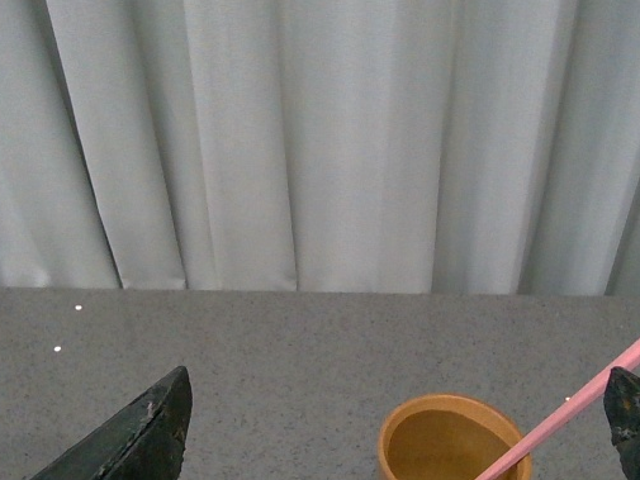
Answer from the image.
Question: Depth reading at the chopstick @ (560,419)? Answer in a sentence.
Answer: The chopstick @ (560,419) is at a depth of 24 cm.

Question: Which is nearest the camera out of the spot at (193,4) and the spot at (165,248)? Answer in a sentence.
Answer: Between the spot at (193,4) and the spot at (165,248), the lens is nearest to the spot at (193,4).

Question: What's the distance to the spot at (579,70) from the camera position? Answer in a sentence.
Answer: The distance between the lens and the spot at (579,70) is 54 cm.

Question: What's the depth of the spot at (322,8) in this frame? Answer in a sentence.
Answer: The spot at (322,8) is at a depth of 51 cm.

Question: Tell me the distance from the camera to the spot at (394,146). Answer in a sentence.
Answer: The distance between the camera and the spot at (394,146) comes out to 54 cm.

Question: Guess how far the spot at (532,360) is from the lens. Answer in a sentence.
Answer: The depth of the spot at (532,360) is 51 cm.

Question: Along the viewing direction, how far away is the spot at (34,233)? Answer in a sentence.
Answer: Relative to the camera, the spot at (34,233) sits at a depth of 62 cm.

